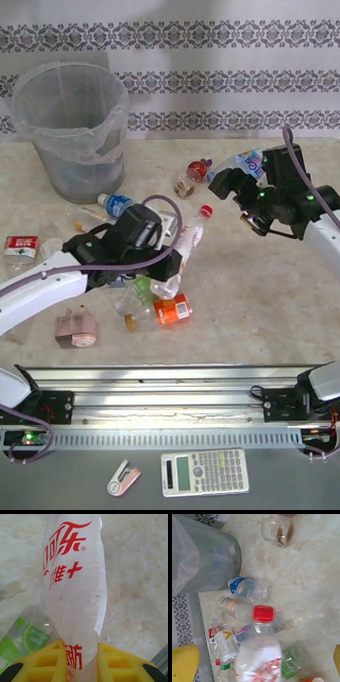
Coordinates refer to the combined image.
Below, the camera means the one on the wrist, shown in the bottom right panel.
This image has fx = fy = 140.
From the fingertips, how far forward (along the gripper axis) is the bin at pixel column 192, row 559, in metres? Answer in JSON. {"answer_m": 0.271}
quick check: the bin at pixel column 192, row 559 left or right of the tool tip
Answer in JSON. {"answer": "left"}
